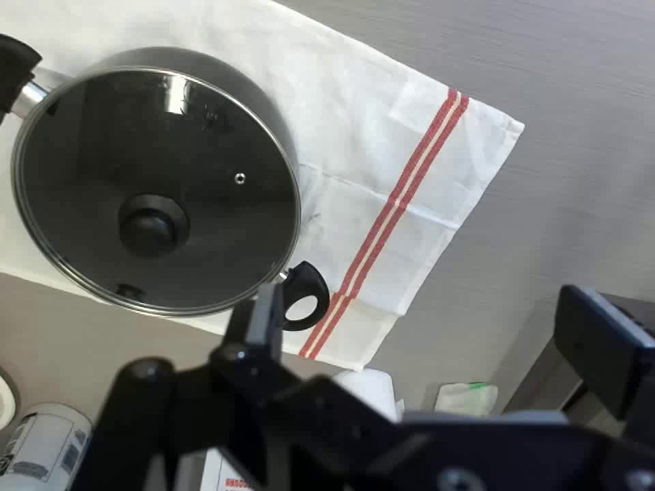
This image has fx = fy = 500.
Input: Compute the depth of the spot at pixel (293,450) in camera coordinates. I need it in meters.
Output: 0.093 m.
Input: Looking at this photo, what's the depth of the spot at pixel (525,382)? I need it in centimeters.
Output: 71.3 cm.
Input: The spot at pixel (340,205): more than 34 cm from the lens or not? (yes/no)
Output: Yes.
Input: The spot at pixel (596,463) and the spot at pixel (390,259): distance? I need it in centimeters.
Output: 51.7 cm.
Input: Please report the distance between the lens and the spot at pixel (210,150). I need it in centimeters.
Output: 39.8 cm.
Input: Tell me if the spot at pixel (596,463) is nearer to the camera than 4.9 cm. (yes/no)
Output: No.
